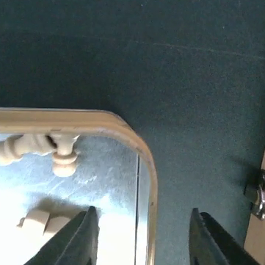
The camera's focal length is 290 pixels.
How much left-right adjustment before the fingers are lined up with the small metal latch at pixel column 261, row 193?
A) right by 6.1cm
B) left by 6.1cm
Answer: A)
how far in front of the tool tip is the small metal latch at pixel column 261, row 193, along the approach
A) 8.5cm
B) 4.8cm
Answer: B)
